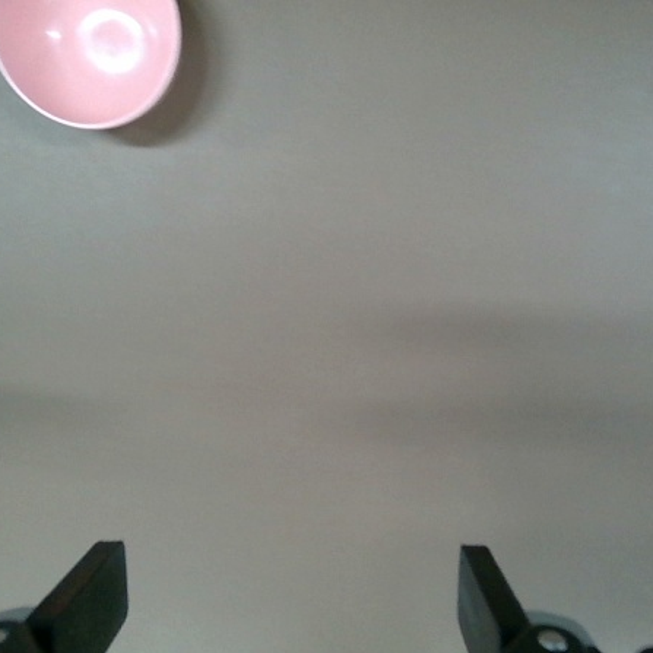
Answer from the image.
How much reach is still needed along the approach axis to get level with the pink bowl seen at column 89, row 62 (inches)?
12 inches
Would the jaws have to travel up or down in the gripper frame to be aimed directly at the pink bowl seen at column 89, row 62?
Up
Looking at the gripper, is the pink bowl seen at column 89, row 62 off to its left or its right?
Left
